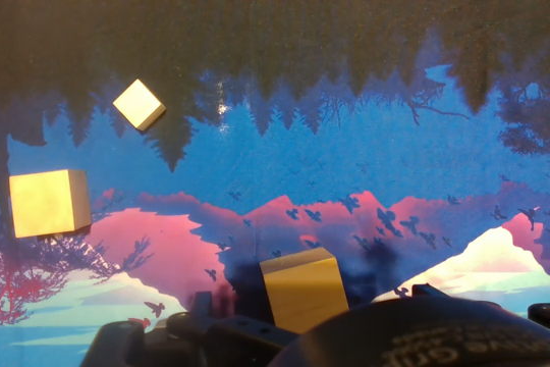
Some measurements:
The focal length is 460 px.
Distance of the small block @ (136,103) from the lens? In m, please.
Approx. 0.395 m
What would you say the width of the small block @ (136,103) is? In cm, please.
Approx. 3.5 cm
